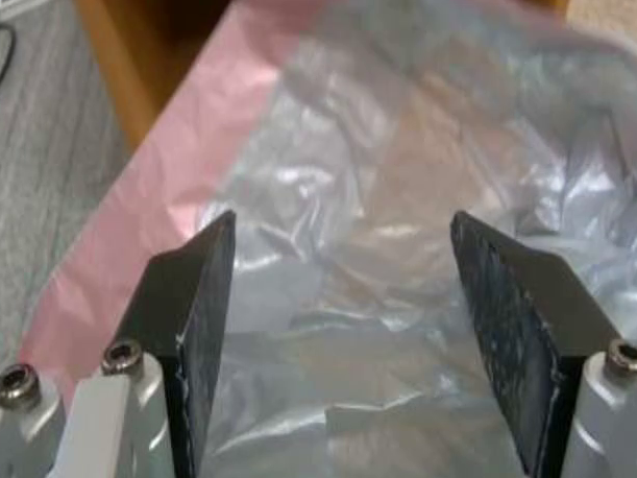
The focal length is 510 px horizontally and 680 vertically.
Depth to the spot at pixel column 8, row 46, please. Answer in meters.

0.78

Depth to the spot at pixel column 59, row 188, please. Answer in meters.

0.60

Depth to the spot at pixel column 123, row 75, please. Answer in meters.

0.42

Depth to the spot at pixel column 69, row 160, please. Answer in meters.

0.63

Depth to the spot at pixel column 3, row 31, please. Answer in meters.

0.80

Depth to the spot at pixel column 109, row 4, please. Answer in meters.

0.40

